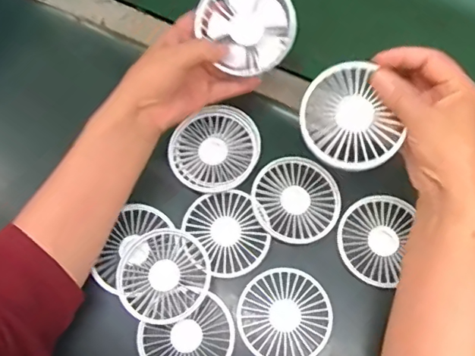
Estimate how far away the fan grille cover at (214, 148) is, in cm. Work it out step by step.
Endpoints: (167, 148), (260, 148)
Physical size ≈ 9.5 cm
Apparent size = 260 - 167 = 93 px
Focal length ≈ 500 px
Depth = focal length × physical size / apparent size = 500 × 9.5 / 93 = 51.1 cm
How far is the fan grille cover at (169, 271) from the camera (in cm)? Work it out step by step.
Endpoints: (163, 228), (163, 324)
Physical size ≈ 9.2 cm
Apparent size = 324 - 228 = 96 px
Depth = focal length × physical size / apparent size = 500 × 9.2 / 96 = 47.9 cm
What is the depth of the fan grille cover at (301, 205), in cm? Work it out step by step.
Endpoints: (251, 200), (341, 200)
Physical size ≈ 9.0 cm
Apparent size = 341 - 251 = 90 px
Depth = focal length × physical size / apparent size = 500 × 9.0 / 90 = 50.0 cm
